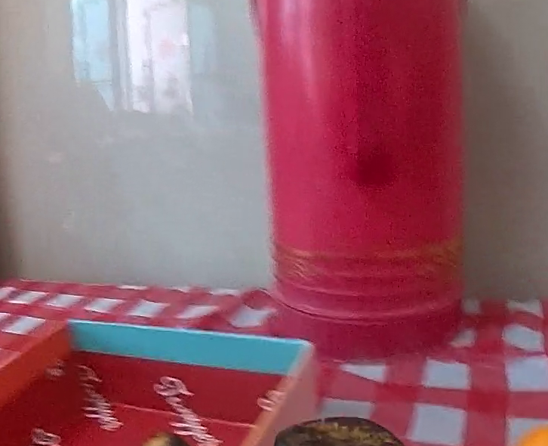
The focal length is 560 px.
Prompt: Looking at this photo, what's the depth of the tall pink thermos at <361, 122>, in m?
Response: That's 0.321 metres.

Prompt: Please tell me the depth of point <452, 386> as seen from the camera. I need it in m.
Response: Close to 0.331 metres.

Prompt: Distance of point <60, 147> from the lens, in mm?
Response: About 631 millimetres from the camera.

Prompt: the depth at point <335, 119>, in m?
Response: Roughly 0.344 metres from the viewpoint.

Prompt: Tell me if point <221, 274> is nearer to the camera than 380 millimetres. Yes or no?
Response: No.

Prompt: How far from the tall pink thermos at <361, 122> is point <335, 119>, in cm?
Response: About 2.7 centimetres, straight-line.

